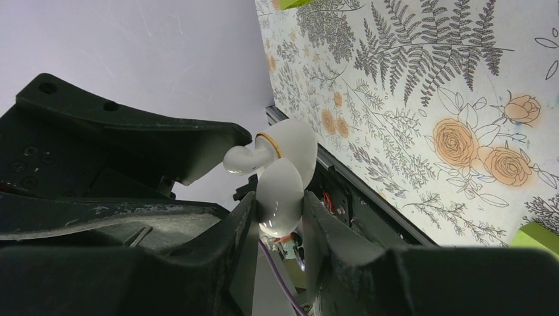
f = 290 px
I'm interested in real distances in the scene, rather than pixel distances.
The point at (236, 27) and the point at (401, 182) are 20.6 inches apart.
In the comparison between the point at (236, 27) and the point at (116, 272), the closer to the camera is the point at (116, 272).
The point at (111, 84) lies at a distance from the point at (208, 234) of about 25.6 inches.
